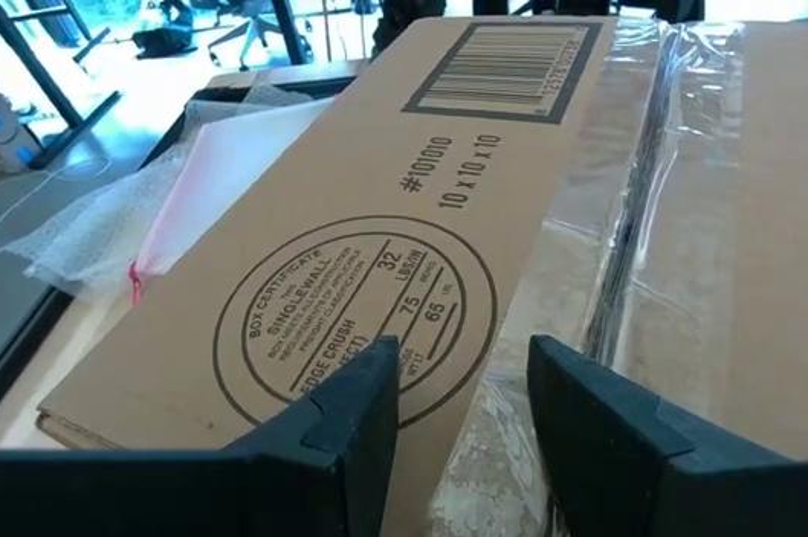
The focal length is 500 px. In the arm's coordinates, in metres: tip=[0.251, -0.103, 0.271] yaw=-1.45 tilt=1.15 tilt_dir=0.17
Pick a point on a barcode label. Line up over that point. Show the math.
Barcode label: pixel (504, 77)
Where the gripper would land: (460, 393)
Offset right in the image ≈ 0.032 m
Offset up in the image ≈ 0.156 m
Image right, in the arm's axes = (cos(yaw), sin(yaw)) = (cos(-1.45), sin(-1.45)) = (0.121, -0.993)
Image up, in the arm's axes = (-sin(yaw), cos(yaw)) = (0.993, 0.121)
Move = offset right · image right + offset up · image up = 0.032 · (0.121, -0.993) + 0.156 · (0.993, 0.121) = (0.159, -0.013) m
Goal = tip + move = (0.251, -0.103) + (0.159, -0.013) = (0.410, -0.116) m
Distance to move = √(0.159² + (-0.013)²) = 0.160 m
Lined up to begin with (within 0.02 m)? 0.160 ≥ 0.02, so no
